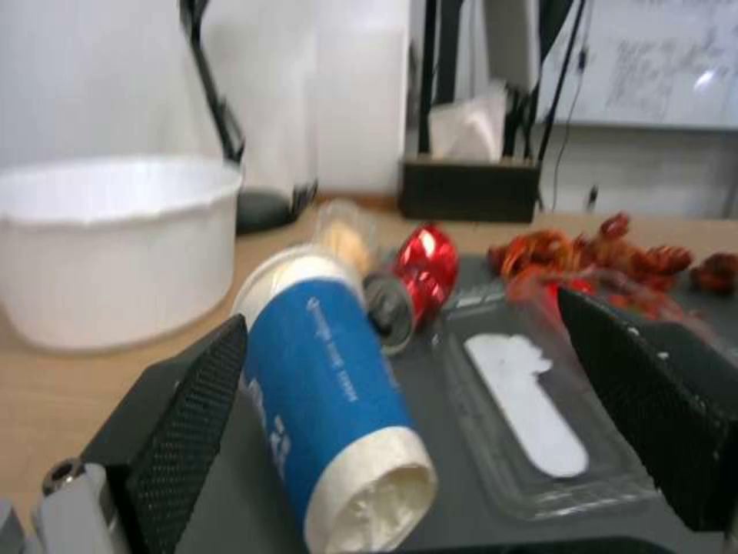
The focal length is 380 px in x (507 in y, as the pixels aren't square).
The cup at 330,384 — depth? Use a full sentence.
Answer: Measured from the camera, the cup at 330,384 is 6.6 in away.
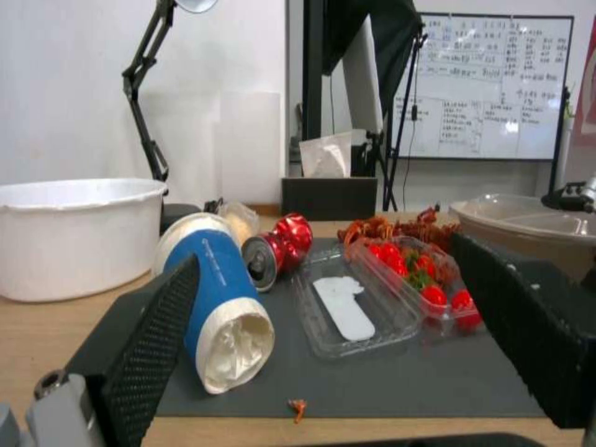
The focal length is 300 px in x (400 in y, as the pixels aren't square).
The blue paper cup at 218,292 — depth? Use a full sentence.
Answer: Measured from the camera, the blue paper cup at 218,292 is 9.0 in away.
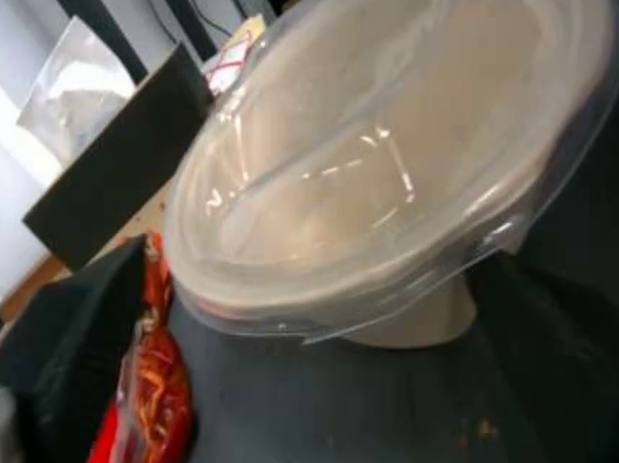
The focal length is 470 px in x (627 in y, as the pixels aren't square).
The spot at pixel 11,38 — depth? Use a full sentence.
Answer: Measured from the camera, the spot at pixel 11,38 is 25.1 in away.
